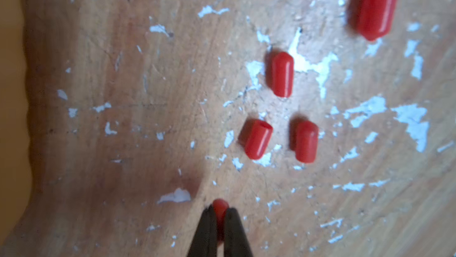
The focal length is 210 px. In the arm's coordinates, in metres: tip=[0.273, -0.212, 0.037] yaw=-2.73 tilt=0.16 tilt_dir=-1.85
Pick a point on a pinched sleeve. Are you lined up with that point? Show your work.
Pinched sleeve: at (220, 206)
Spot straight below the gripper: (216, 212)
Gap right in the image ~ 0.002 m
Gap up in the image ~ 0.002 m
Image right, in the arm's axes = (cos(yaw), sin(yaw)) = (cos(-2.73), sin(-2.73)) = (-0.916, -0.400)
Image up, in the arm's axes = (-sin(yaw), cos(yaw)) = (0.400, -0.916)
Move = gap right * image right + gap up * image up = 0.002 * (-0.916, -0.400) + 0.002 * (0.400, -0.916) = (-0.001, -0.003) m
New position = tip + move = (0.273, -0.212) + (-0.001, -0.003) = (0.272, -0.215) m
Length of the move = sqrt((-0.001)**2 + (-0.003)**2) = 0.003 m
Lined up (within 0.02 m)? 0.003 < 0.02, so yes
